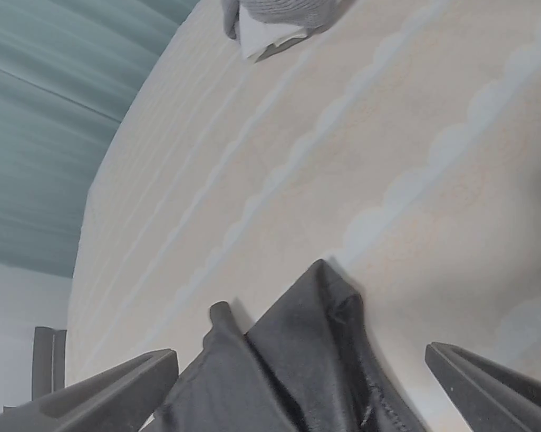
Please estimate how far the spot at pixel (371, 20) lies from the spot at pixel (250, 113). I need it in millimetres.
132 mm
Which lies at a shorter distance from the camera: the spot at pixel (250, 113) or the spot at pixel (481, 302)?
The spot at pixel (481, 302)
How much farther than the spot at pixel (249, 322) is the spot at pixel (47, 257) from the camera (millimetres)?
1740 mm
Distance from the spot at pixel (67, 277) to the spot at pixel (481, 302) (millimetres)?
2896 mm
